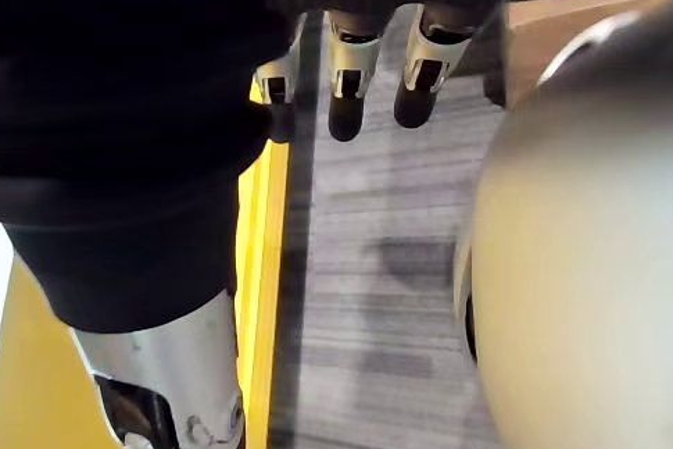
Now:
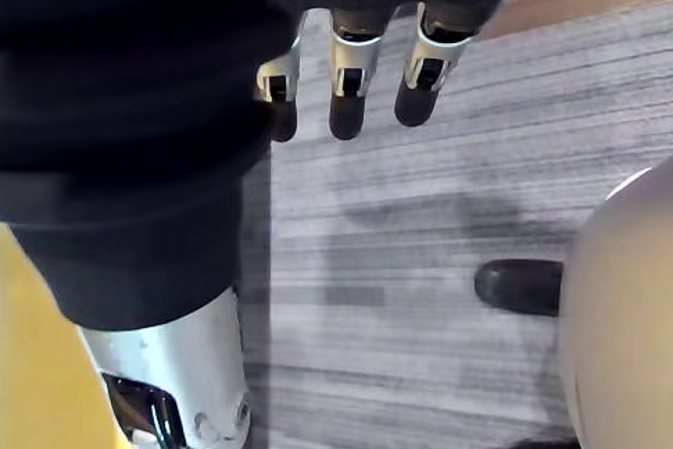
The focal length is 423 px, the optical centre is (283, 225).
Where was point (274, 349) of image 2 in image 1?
[300, 416]
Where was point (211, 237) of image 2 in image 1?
on the gripper
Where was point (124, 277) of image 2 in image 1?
on the gripper
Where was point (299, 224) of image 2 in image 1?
[336, 279]
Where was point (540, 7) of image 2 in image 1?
hidden
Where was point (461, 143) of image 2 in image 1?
hidden
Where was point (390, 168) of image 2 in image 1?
[440, 228]
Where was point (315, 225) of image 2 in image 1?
[354, 282]
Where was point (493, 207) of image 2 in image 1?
hidden
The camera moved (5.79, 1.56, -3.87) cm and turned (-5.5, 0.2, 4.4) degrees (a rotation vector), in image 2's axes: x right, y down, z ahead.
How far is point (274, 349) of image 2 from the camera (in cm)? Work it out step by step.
In image 1: (300, 416)
Lens distortion: small
With the camera's turn undone = (300, 416) rotated by (5.5, -0.2, -4.4) degrees = (310, 367)
Disparity in x = 310 - 274 = 36 px
Pixels from centre = 310 - 283 = 27 px
Depth = (focal length * move right - pixels from centre * move ahead) / disparity = (423 * 5.79 - 27 * (-3.87)) / 36 = (2449.17 - (-104.49)) / 36 = 2553.66 / 36 = 70.9 cm
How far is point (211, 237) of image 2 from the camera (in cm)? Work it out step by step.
In image 1: it moves with the camera, so can't triangulate
Depth by eye ~ 7.0 cm
